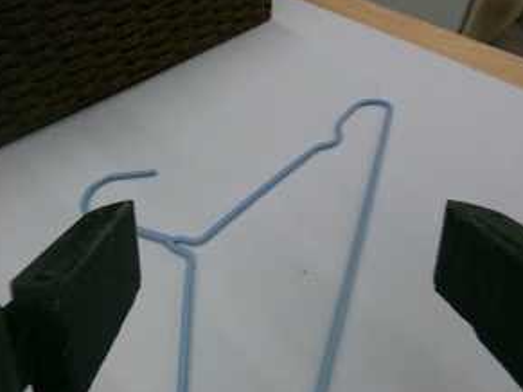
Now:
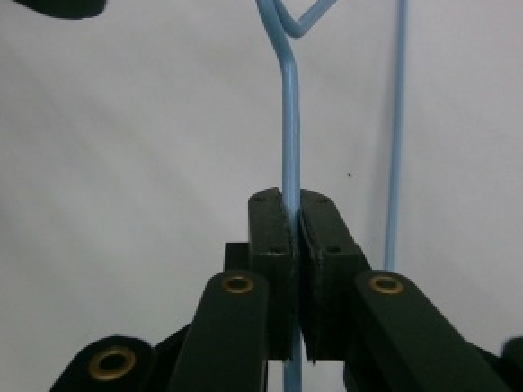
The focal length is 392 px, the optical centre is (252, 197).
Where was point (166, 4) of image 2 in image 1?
[163, 147]
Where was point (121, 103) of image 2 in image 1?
hidden
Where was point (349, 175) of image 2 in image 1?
[305, 272]
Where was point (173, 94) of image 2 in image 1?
[166, 214]
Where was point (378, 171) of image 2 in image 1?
[326, 268]
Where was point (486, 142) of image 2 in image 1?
[411, 241]
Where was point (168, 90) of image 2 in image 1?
[162, 211]
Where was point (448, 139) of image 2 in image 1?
[381, 239]
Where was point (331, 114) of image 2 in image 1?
[289, 224]
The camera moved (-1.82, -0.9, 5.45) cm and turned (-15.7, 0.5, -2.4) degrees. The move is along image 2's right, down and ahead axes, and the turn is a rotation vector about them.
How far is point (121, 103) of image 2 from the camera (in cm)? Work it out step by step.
Match in image 1: hidden, so can't triangulate
Depth by eye ≈ 21.1 cm
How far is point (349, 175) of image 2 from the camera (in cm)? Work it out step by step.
Match in image 1: (305, 272)
Lens distortion: small
Without the rotation = (305, 272) rotated by (15.7, -0.5, 2.4) degrees = (300, 166)
Parallax in x = 300 - 349 = -49 px
Pixels from centre = 300 - 252 = 48 px
Depth = (focal length × move right - pixels from centre × move ahead) / parallax = (392 × (-1.82) - 48 × 5.45) / (-49) = (-713.44 - 261.6) / (-49) = -975.04 / (-49) = 19.9 cm
